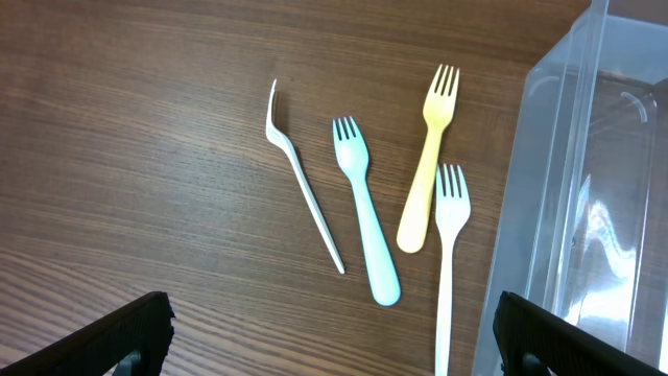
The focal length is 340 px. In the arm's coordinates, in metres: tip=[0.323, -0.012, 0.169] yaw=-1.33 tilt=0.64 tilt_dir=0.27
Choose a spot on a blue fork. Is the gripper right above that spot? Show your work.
Blue fork: at (349, 140)
Where the gripper would land: (337, 272)
Gap right in the picture ≈ 0.008 m
Gap up in the picture ≈ 0.105 m
Picture right, in the arm's axes = (cos(yaw), sin(yaw)) = (cos(-1.33), sin(-1.33)) = (0.238, -0.971)
Picture up, in the arm's axes = (-sin(yaw), cos(yaw)) = (0.971, 0.238)
Move = gap right * picture right + gap up * picture up = 0.008 * (0.238, -0.971) + 0.105 * (0.971, 0.238) = (0.104, 0.017) m
Goal = tip + move = (0.323, -0.012) + (0.104, 0.017) = (0.427, 0.005) m
Length of the move = sqrt(0.104^2 + 0.017^2) = 0.105 m
Lined up (within 0.02 m)? 0.105 >= 0.02, so no
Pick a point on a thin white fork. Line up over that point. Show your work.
Thin white fork: at (453, 203)
Where the gripper would land: (337, 272)
Gap right in the picture ≈ 0.090 m
Gap up in the picture ≈ 0.054 m
Picture right, in the arm's axes = (cos(yaw), sin(yaw)) = (cos(-1.33), sin(-1.33)) = (0.238, -0.971)
Picture up, in the arm's axes = (-sin(yaw), cos(yaw)) = (0.971, 0.238)
Move = gap right * picture right + gap up * picture up = 0.090 * (0.238, -0.971) + 0.054 * (0.971, 0.238) = (0.074, -0.075) m
Goal = tip + move = (0.323, -0.012) + (0.074, -0.075) = (0.397, -0.087) m
Length of the move = sqrt(0.074^2 + (-0.075)^2) = 0.105 m
Lined up to begin with (within 0.02 m)? 0.105 >= 0.02, so no
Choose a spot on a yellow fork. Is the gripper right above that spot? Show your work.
Yellow fork: at (442, 97)
Where the gripper would land: (337, 272)
Gap right in the picture ≈ 0.087 m
Gap up in the picture ≈ 0.146 m
Picture right, in the arm's axes = (cos(yaw), sin(yaw)) = (cos(-1.33), sin(-1.33)) = (0.238, -0.971)
Picture up, in the arm's axes = (-sin(yaw), cos(yaw)) = (0.971, 0.238)
Move = gap right * picture right + gap up * picture up = 0.087 * (0.238, -0.971) + 0.146 * (0.971, 0.238) = (0.162, -0.050) m
Goal = tip + move = (0.323, -0.012) + (0.162, -0.050) = (0.485, -0.062) m
Length of the move = sqrt(0.162^2 + (-0.050)^2) = 0.170 m
Lined up (within 0.02 m)? 0.170 >= 0.02, so no
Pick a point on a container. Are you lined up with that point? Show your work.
Container: at (580, 250)
Where the gripper would land: (337, 272)
Gap right in the picture ≈ 0.196 m
Gap up in the picture ≈ 0.019 m
Picture right, in the arm's axes = (cos(yaw), sin(yaw)) = (cos(-1.33), sin(-1.33)) = (0.238, -0.971)
Picture up, in the arm's axes = (-sin(yaw), cos(yaw)) = (0.971, 0.238)
Move = gap right * picture right + gap up * picture up = 0.196 * (0.238, -0.971) + 0.019 * (0.971, 0.238) = (0.065, -0.186) m
Goal = tip + move = (0.323, -0.012) + (0.065, -0.186) = (0.388, -0.198) m
Length of the move = sqrt(0.065^2 + (-0.186)^2) = 0.197 m
Lined up (within 0.02 m)? 0.197 >= 0.02, so no
